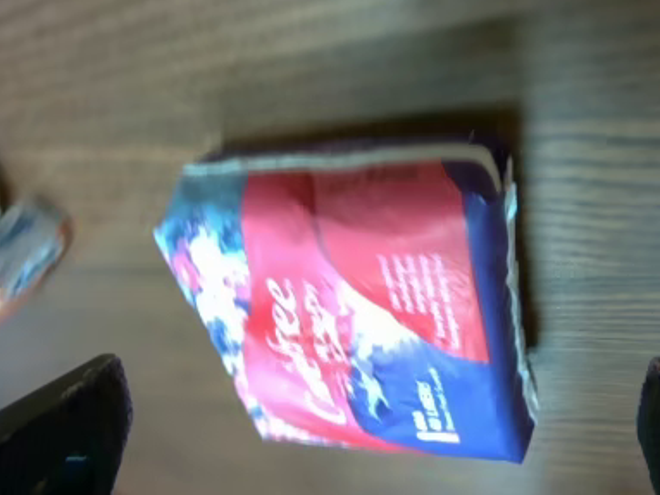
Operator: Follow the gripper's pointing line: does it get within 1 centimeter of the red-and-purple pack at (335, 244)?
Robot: No.
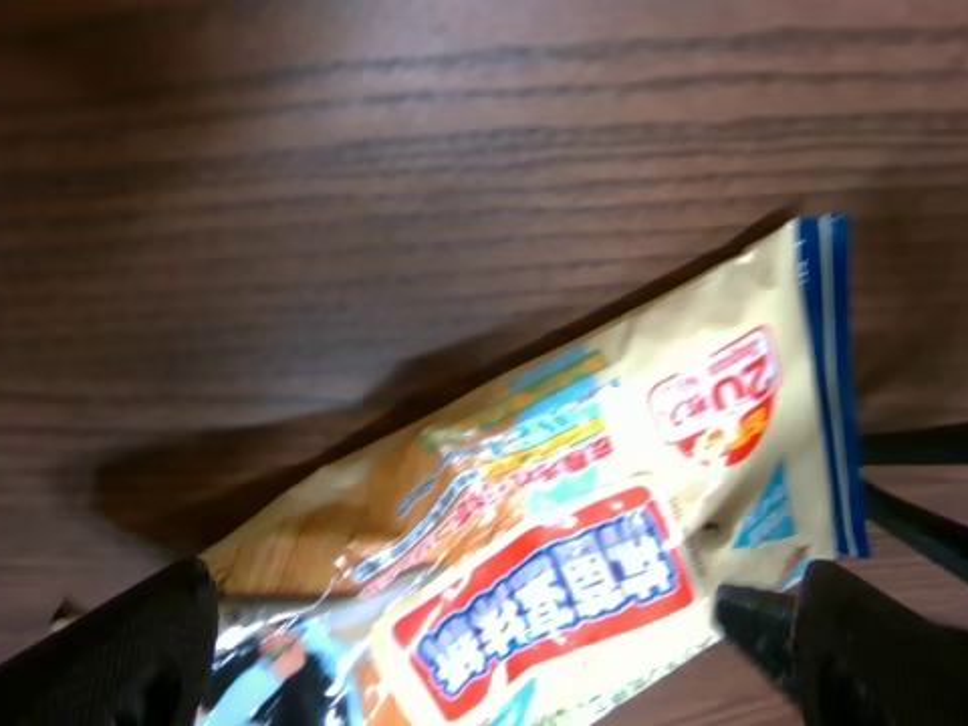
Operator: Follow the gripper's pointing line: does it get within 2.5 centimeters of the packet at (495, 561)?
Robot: No.
